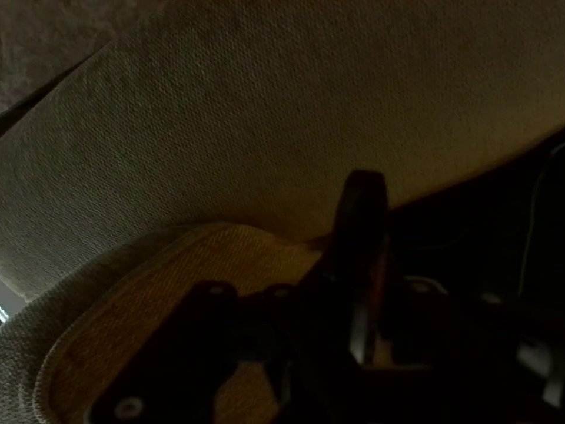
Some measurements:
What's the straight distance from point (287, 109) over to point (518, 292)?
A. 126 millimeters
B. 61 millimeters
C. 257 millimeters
C. 257 millimeters

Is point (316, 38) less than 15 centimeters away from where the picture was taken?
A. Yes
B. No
B. No

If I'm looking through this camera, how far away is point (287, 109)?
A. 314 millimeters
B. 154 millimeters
A. 314 millimeters

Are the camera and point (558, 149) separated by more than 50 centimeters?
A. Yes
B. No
B. No

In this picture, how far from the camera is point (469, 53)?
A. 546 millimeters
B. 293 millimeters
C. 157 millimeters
B. 293 millimeters

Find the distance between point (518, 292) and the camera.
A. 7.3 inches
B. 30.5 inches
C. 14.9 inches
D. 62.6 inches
C. 14.9 inches

